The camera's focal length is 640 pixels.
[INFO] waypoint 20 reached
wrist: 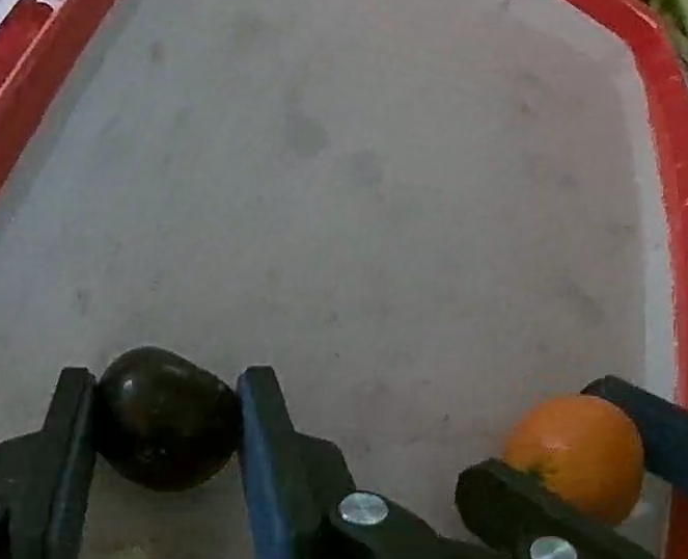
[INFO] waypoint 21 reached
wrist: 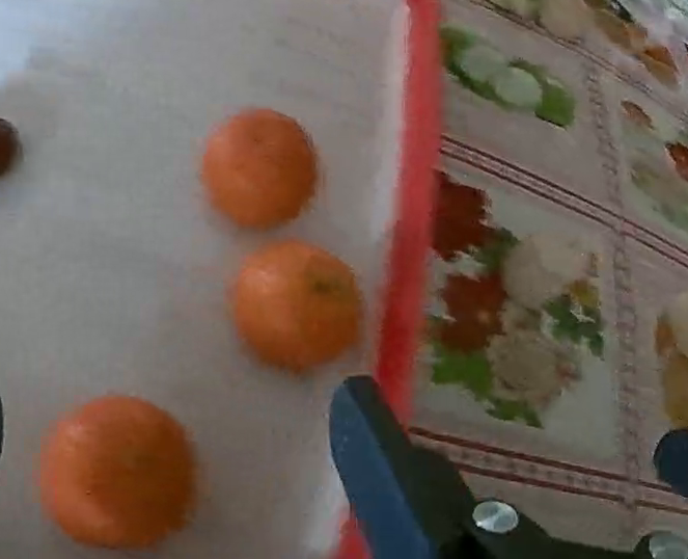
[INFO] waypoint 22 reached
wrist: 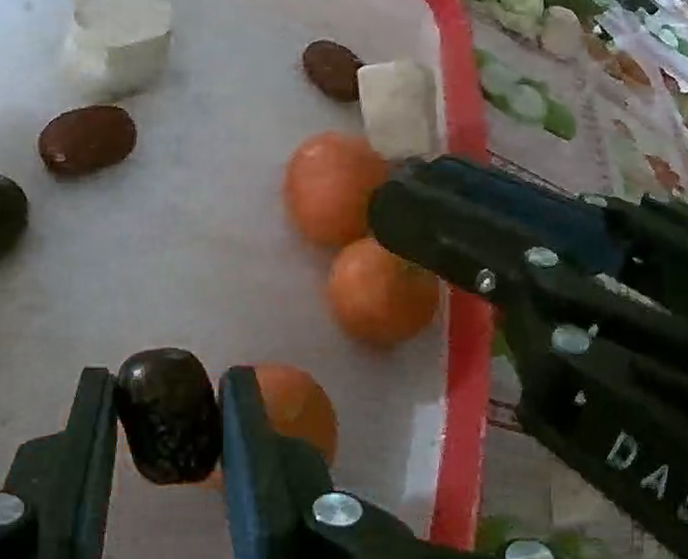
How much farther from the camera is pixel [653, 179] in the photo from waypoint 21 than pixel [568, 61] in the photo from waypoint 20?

3.0 inches

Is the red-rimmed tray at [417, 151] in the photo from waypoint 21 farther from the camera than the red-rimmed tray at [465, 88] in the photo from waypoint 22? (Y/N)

N

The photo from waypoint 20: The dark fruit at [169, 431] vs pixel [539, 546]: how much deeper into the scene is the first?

1.0 inches

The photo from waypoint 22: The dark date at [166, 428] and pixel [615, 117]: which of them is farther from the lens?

pixel [615, 117]

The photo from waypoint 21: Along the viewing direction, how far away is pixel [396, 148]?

9.3 inches

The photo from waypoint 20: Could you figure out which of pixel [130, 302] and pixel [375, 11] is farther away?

pixel [375, 11]

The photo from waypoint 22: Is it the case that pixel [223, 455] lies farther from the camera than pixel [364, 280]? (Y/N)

N

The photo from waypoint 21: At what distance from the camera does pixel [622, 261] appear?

10.6 inches

